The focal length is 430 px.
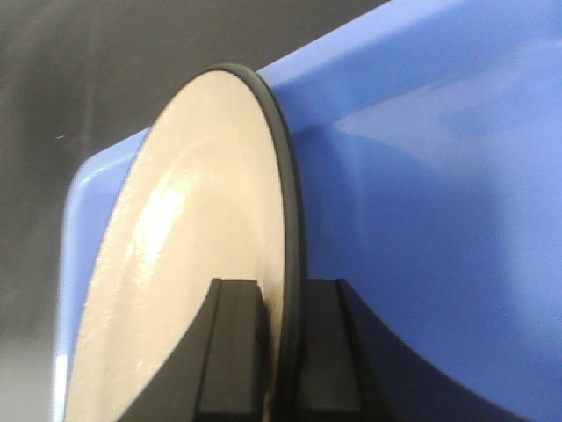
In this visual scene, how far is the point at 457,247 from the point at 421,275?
0.02 m

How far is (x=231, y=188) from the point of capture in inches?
6.69

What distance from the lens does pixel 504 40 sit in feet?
0.56

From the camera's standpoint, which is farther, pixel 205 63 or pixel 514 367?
pixel 205 63

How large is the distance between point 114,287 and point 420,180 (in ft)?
0.55

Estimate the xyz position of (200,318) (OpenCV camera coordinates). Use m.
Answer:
(-0.018, 0.027, 0.097)

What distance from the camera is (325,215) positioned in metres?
0.22

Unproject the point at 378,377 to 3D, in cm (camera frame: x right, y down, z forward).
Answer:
(1.6, 3.0, 7.2)

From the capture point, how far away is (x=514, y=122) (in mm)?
170

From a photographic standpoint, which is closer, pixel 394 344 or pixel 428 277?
pixel 394 344

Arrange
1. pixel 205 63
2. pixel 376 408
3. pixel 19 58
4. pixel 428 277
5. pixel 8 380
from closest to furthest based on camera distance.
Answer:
pixel 376 408 → pixel 428 277 → pixel 205 63 → pixel 8 380 → pixel 19 58

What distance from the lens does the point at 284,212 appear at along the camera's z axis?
11.4cm

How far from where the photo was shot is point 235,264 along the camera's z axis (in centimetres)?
16.4

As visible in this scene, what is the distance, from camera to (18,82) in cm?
49.3

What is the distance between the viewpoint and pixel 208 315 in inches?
3.88

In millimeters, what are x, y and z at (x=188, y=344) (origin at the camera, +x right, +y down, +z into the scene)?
(-19, 29, 87)

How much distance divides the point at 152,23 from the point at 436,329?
12.16 inches

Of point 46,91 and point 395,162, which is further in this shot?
point 46,91

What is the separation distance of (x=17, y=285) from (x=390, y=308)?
36.7 centimetres

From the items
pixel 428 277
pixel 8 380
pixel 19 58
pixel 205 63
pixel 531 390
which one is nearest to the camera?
pixel 531 390

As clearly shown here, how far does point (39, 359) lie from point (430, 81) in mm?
363

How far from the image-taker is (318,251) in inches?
8.65

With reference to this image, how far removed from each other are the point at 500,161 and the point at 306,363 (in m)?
0.13
